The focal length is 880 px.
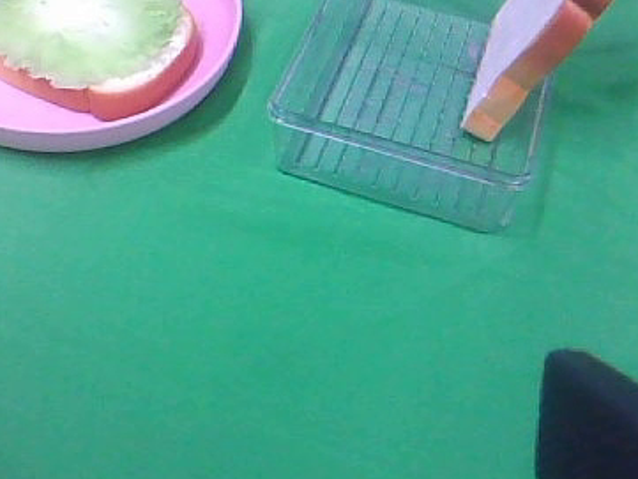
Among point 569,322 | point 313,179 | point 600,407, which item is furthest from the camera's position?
point 313,179

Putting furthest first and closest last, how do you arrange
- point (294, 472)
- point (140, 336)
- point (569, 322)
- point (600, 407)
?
point (569, 322), point (140, 336), point (294, 472), point (600, 407)

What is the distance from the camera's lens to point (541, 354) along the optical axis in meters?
0.424

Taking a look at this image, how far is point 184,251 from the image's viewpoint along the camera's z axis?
437mm

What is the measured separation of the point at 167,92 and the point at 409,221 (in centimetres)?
15.3

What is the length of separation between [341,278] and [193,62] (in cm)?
16.2

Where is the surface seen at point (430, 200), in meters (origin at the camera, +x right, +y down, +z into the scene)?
(0.058, -0.020, 0.468)

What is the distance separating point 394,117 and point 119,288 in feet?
0.630

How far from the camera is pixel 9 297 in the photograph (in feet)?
1.343

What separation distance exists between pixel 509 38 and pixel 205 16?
17.8 cm

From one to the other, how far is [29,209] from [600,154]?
0.313m

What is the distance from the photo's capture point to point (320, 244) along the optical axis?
448 mm

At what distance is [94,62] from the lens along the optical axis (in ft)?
1.560

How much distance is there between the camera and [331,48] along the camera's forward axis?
1.787ft

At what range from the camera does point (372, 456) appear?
15.06 inches

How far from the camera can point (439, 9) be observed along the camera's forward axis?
58.0cm

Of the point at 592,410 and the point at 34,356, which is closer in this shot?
the point at 592,410

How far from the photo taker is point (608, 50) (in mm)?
569

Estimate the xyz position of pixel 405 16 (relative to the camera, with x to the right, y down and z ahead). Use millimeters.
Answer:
(56, -144, 572)

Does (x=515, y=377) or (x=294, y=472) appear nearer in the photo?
(x=294, y=472)

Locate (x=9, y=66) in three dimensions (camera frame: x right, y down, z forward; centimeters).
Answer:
(-17.1, -9.6, 47.4)

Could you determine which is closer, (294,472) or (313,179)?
(294,472)

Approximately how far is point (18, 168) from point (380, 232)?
195 millimetres
